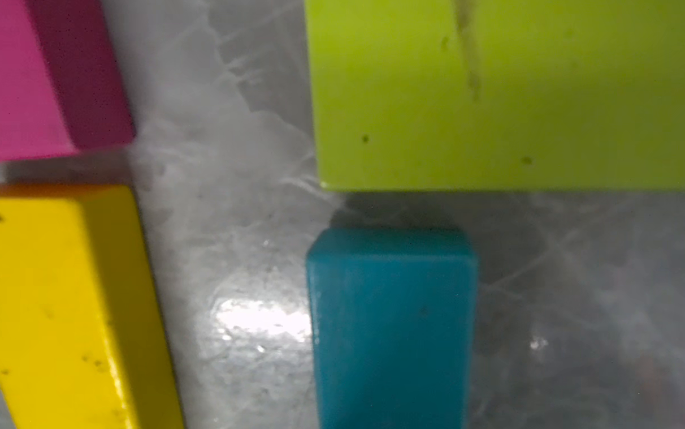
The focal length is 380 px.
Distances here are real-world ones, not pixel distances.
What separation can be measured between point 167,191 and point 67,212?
1.6cm

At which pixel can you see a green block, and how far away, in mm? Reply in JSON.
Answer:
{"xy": [519, 71], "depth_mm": 52}

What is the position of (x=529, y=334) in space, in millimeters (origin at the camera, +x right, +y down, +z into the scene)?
(39, 23, 74)

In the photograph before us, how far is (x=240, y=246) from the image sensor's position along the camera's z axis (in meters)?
0.08

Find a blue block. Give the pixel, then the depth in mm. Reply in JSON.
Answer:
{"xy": [394, 347], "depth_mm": 63}

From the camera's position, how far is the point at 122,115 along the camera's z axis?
7.7cm

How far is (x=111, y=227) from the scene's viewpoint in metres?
0.08

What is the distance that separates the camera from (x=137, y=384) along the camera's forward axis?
83 mm

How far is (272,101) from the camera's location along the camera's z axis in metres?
0.07

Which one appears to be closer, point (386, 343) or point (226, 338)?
point (386, 343)

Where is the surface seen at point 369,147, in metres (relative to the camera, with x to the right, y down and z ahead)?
(0.004, -0.009, 0.058)

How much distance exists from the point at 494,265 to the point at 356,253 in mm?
30

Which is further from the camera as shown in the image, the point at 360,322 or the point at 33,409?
the point at 33,409

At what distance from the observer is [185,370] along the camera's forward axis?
92 millimetres

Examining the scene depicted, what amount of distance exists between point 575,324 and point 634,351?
1.4cm

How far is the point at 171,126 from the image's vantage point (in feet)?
0.26

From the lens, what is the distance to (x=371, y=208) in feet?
0.24

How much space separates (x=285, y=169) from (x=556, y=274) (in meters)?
0.06
